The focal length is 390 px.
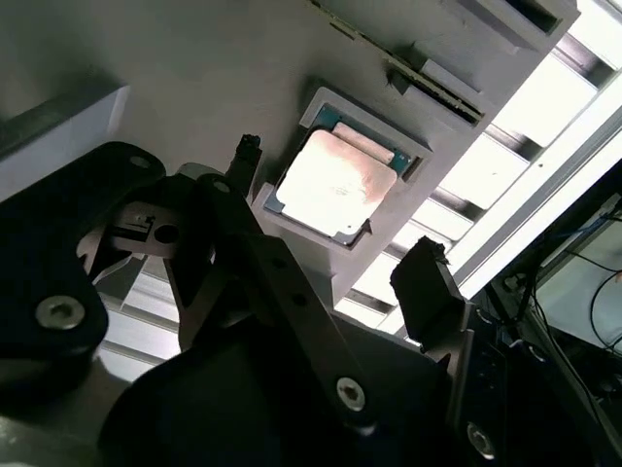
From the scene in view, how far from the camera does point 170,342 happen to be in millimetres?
258

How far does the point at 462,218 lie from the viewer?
0.673 ft

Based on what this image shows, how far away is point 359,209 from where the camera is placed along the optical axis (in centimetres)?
17.5

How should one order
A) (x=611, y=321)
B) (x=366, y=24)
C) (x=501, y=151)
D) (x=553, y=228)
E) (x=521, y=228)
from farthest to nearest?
(x=611, y=321)
(x=553, y=228)
(x=521, y=228)
(x=501, y=151)
(x=366, y=24)

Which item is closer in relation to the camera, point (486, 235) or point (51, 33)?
point (51, 33)

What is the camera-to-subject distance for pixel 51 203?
7.5 centimetres

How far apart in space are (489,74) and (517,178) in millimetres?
60

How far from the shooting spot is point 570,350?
4.930 feet

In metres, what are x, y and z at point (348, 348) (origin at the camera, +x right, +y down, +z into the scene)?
(0.007, 0.022, 0.073)

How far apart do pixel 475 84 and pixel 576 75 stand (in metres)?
0.05

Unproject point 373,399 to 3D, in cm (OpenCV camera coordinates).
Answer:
(1.1, 2.9, 6.6)

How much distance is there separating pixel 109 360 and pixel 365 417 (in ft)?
0.85

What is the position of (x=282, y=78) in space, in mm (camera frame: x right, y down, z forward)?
(-11, -63, 158)

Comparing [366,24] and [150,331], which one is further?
[150,331]

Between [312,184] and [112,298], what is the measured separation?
0.10 meters

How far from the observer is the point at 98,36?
0.15 m

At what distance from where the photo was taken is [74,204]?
3.05 inches

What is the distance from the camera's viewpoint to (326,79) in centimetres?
15.8

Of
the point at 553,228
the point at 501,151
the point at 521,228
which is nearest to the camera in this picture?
the point at 501,151

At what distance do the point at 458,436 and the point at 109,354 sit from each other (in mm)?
261

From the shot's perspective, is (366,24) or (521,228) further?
(521,228)

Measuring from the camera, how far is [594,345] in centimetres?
148.2

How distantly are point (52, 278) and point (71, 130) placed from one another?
89mm
